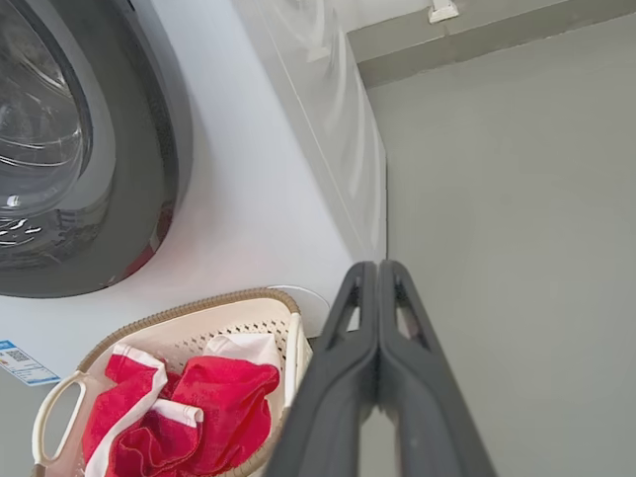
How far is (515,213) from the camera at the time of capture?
29.88 inches

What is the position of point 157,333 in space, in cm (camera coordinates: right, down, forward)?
(-21.1, 12.5, 65.8)

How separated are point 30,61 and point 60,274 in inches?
9.14

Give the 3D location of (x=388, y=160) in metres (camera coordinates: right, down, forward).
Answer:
(0.146, -0.163, 1.003)

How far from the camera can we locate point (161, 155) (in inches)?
17.63

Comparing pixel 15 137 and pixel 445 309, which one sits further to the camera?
pixel 445 309

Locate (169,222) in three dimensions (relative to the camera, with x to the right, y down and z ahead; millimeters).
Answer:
(-149, -16, 503)

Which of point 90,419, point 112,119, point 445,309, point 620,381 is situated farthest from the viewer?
point 445,309

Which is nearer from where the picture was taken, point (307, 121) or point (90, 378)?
point (307, 121)

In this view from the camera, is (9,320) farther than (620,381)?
Yes

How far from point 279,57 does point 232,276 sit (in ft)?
0.882

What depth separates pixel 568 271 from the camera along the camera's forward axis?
64.0 cm

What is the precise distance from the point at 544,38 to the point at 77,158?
1121 mm

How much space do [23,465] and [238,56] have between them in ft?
2.332

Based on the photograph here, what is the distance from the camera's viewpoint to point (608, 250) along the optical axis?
2.094 feet

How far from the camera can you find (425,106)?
1125mm

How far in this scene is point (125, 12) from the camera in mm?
377

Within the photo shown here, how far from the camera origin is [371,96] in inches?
49.89

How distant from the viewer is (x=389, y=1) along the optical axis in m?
1.364

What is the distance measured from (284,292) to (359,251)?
0.108 meters

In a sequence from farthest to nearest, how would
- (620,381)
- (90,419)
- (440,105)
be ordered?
(440,105)
(90,419)
(620,381)

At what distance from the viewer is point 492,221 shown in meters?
0.765

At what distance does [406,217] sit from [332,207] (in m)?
0.342
